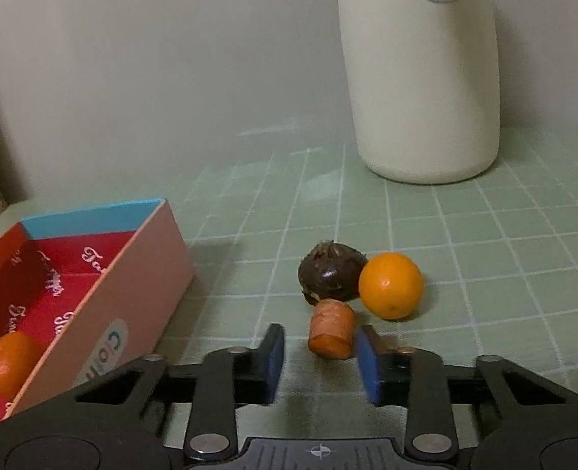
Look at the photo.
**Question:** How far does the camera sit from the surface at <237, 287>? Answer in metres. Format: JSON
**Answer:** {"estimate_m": 0.228}

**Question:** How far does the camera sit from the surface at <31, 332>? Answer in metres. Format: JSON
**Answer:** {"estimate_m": 0.223}

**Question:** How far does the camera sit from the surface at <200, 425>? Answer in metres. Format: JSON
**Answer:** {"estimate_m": 0.063}

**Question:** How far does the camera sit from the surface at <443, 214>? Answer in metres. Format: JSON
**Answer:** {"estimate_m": 0.244}

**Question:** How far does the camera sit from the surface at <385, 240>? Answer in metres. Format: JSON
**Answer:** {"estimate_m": 0.235}

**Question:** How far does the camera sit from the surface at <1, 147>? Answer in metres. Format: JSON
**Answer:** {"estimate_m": 0.532}

